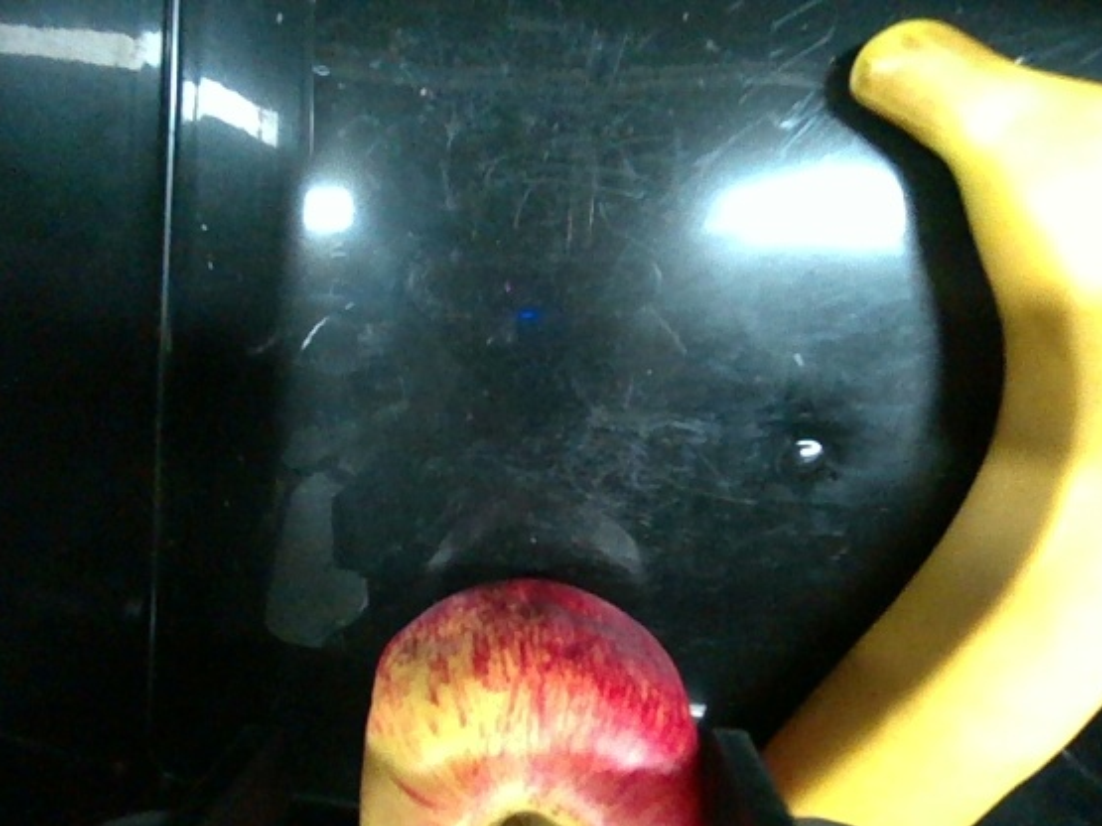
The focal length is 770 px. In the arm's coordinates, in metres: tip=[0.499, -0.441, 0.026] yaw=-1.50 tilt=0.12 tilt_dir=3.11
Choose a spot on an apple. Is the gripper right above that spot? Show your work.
Apple: at (533, 765)
Spot straight below the gripper: (496, 776)
Error right in the image ≈ 0.010 m
Error up in the image ≈ 0.025 m
Image right, in the arm's axes = (cos(yaw), sin(yaw)) = (cos(-1.50), sin(-1.50)) = (0.071, -0.997)
Image up, in the arm's axes = (-sin(yaw), cos(yaw)) = (0.997, 0.071)
Move = error right × image right + error up × image up = 0.010 × (0.071, -0.997) + 0.025 × (0.997, 0.071) = (0.026, -0.008) m
Target = tip + move = (0.499, -0.441) + (0.026, -0.008) = (0.525, -0.449) m
Length of the move = √(0.026² + (-0.008)²) = 0.027 m
Lined up (within 0.02 m)? 0.027 ≥ 0.02, so no
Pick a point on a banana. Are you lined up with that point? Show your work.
Banana: at (1015, 556)
Spot straight below the gripper: (496, 776)
Error right in the image ≈ 0.104 m
Error up in the image ≈ 0.048 m
Image right, in the arm's axes = (cos(yaw), sin(yaw)) = (cos(-1.50), sin(-1.50)) = (0.071, -0.997)
Image up, in the arm's axes = (-sin(yaw), cos(yaw)) = (0.997, 0.071)
Move = error right × image right + error up × image up = 0.104 × (0.071, -0.997) + 0.048 × (0.997, 0.071) = (0.055, -0.100) m
Target = tip + move = (0.499, -0.441) + (0.055, -0.100) = (0.554, -0.541) m
Length of the move = √(0.055² + (-0.100)²) = 0.114 m
Lined up (within 0.02 m)? 0.114 ≥ 0.02, so no
